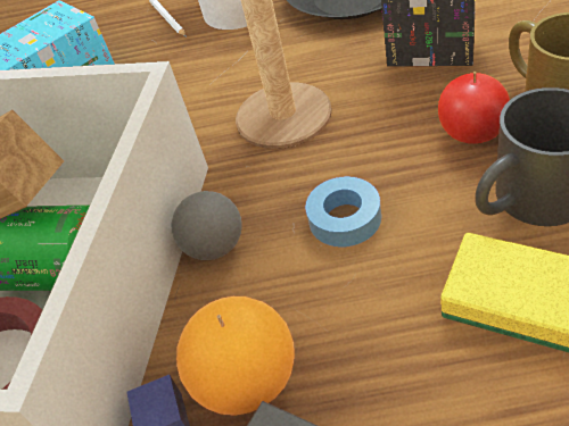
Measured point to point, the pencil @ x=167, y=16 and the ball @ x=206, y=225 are 39.7 cm apart.
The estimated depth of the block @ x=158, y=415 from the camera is 44.9 cm.
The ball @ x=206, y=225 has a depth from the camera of 52.7 cm.
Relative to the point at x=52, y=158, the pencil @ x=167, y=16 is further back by 29.2 cm.
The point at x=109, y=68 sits 56.4 cm from the camera.
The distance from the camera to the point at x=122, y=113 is 59.0 cm.
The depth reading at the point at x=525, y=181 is 50.0 cm.
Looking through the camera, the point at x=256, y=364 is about 42.4 cm away.
